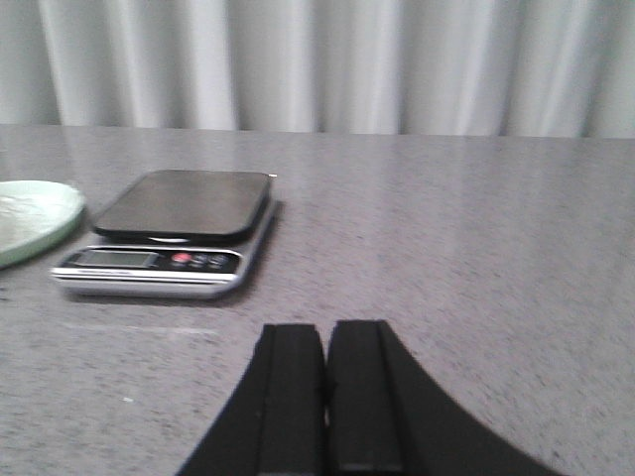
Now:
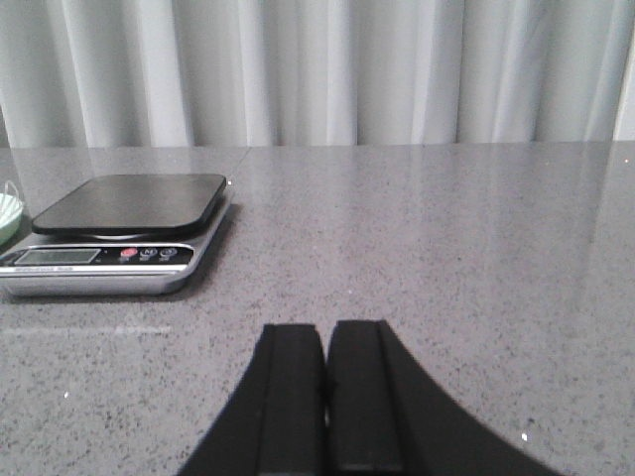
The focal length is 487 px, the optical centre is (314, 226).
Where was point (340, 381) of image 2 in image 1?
on the gripper
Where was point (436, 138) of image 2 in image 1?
[481, 129]
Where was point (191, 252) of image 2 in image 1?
[239, 259]
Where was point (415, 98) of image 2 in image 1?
[462, 88]
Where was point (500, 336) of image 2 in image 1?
[531, 366]
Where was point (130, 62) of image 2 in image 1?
[179, 45]
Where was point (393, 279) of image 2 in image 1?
[429, 295]
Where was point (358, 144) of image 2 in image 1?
[401, 133]
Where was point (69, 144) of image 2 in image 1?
[120, 123]
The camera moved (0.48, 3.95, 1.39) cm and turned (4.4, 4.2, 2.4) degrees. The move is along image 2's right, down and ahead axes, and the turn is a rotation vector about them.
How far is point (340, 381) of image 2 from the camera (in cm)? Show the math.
Match in image 1: it moves with the camera, so can't triangulate
Estimated depth: about 9.2 cm
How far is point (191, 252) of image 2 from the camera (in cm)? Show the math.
Match in image 1: (239, 259)
Lens distortion: small
With the camera's turn undone = (239, 259) rotated by (-4.4, -4.2, -2.4) degrees = (203, 302)
Disparity in y = 302 - 252 = 50 px
Pixels from centre = 302 - 226 = 76 px
Depth = (focal length * move down - pixels from centre * move ahead) / disparity = (487 * 3.95 - 76 * 1.39) / 50 = (1923.65 - 105.64) / 50 = 1818.01 / 50 = 36.4 cm
